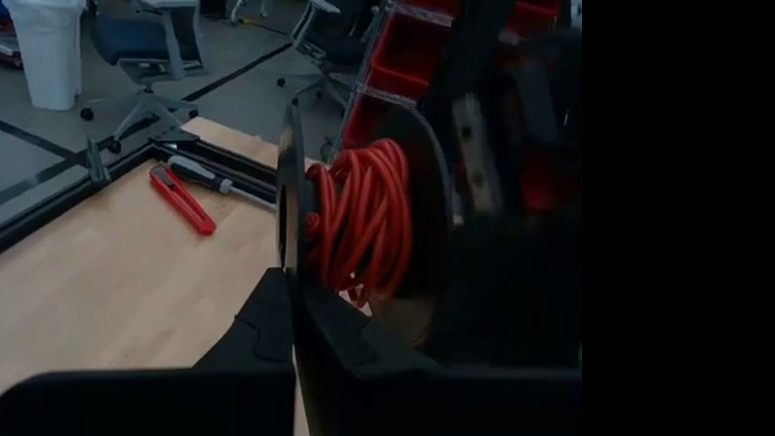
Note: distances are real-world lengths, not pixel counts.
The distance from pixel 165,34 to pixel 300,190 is 2.1m.
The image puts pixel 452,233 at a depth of 0.1m.
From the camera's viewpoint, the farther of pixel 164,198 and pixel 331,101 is pixel 331,101.
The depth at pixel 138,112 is 2.1m.
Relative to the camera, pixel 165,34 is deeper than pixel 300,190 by 1.8m.
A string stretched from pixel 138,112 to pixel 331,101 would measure 1.6m.
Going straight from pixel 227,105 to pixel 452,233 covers 2.8m.
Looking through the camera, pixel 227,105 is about 2.7m away.
